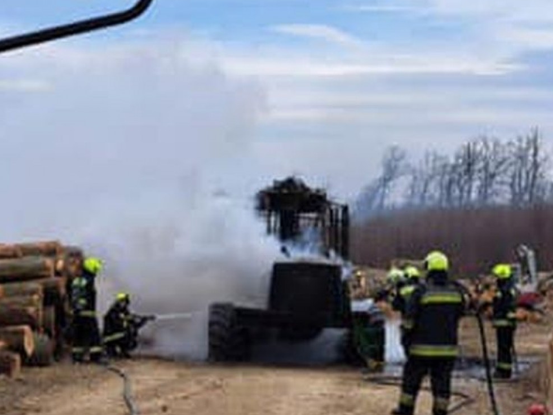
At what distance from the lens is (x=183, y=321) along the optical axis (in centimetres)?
2015

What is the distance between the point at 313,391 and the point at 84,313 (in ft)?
14.3

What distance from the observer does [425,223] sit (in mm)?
73581

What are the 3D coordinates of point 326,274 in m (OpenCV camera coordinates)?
(0.80, 1.06, 18.04)

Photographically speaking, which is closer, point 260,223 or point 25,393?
point 25,393

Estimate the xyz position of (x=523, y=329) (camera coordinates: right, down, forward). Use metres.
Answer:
(6.38, 3.14, 29.47)

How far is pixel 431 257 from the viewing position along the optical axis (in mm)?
12625

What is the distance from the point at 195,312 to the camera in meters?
20.2

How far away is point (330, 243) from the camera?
20763mm

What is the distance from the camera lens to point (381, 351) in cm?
1827

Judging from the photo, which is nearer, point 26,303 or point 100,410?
point 100,410

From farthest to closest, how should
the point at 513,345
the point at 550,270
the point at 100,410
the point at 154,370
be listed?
the point at 550,270 → the point at 513,345 → the point at 154,370 → the point at 100,410

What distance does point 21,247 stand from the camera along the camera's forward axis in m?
18.8

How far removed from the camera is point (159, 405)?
40.6ft

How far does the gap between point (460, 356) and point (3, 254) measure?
28.1 ft

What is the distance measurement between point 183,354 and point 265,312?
2.19 metres

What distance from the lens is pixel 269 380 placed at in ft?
50.1

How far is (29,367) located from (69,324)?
212cm

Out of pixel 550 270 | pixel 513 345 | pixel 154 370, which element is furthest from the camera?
pixel 550 270

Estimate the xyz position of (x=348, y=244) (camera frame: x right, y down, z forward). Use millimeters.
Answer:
(1366, 712, 21547)

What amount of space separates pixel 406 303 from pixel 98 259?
9578mm

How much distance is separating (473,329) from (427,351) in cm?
1693

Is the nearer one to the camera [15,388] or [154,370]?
[15,388]
